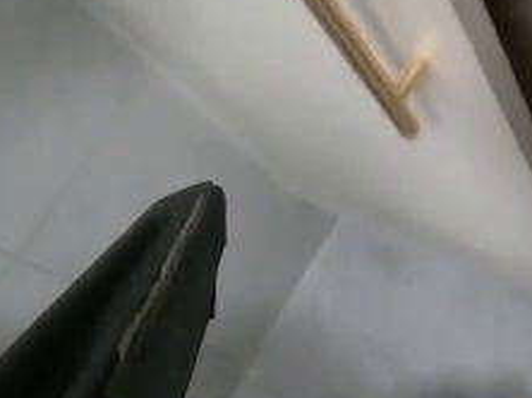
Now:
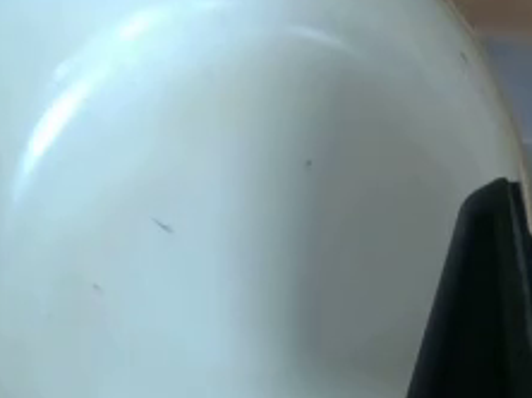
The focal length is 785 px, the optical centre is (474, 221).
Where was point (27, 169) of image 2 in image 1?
out of view
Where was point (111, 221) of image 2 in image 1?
out of view
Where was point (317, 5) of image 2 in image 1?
out of view
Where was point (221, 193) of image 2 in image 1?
out of view
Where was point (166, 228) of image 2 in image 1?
out of view
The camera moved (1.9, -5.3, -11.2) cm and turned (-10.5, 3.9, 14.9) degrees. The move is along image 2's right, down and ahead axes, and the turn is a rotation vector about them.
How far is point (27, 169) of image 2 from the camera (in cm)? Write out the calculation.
Same point in image 1: out of view, so can't triangulate
Estimated depth ≈ 17.8 cm
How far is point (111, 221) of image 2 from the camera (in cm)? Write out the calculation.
Same point in image 1: out of view, so can't triangulate
Estimated depth ≈ 17.8 cm
